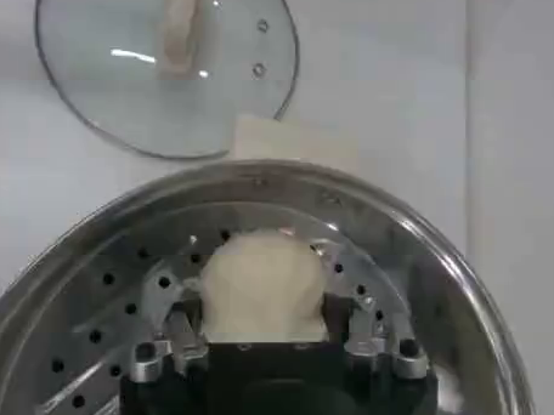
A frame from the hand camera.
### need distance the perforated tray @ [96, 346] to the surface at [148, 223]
7.7 centimeters

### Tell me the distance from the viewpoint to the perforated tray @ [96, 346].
21.9 centimeters

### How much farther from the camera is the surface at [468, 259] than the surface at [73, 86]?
12.9 centimeters

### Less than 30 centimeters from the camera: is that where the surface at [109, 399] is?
yes

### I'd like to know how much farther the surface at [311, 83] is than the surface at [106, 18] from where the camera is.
7.4 centimeters

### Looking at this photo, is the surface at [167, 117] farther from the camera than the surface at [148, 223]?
yes

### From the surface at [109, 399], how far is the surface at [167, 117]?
28.2 centimeters

